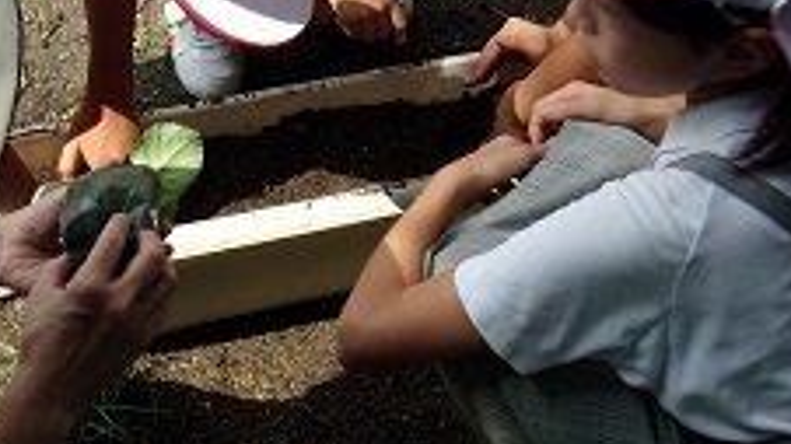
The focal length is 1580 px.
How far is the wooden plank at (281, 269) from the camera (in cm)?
230.1
